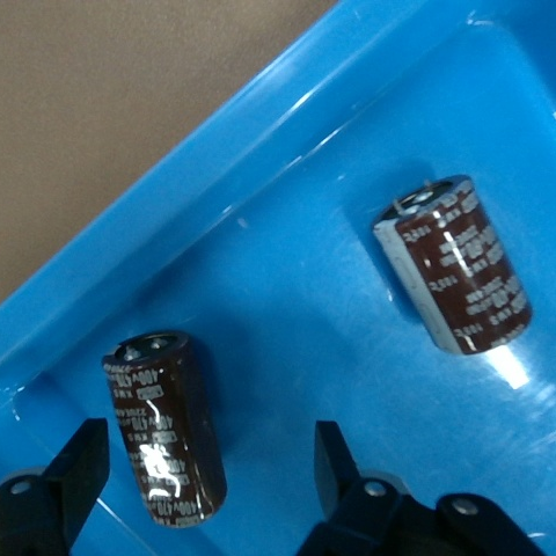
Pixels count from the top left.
Across and up/down, how far is the capacitor located at [441, 246] from where the TCP is pointing in cm? Count right and up as positive. [6.4, 7.6]
Work out how far the capacitor located at [441, 246] is from the camera's viewpoint. Report lengths in cm. 11.8
